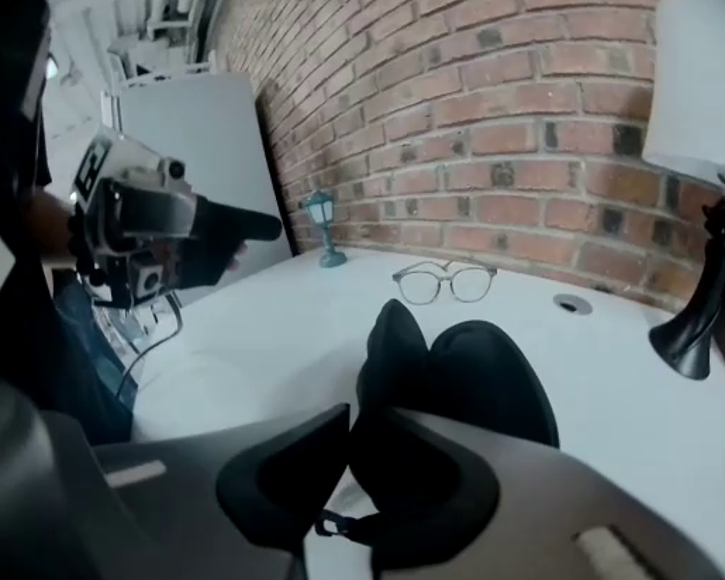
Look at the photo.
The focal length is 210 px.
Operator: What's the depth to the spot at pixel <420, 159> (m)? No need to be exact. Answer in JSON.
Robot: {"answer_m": 0.39}
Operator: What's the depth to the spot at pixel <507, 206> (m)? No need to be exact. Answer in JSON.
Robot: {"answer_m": 0.31}
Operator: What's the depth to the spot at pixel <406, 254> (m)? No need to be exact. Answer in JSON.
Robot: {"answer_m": 0.53}
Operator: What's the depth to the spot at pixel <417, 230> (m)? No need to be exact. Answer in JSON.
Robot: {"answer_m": 0.47}
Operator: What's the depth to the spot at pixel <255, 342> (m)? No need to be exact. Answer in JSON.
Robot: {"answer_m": 0.30}
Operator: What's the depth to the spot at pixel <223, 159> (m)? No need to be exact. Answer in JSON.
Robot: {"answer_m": 0.64}
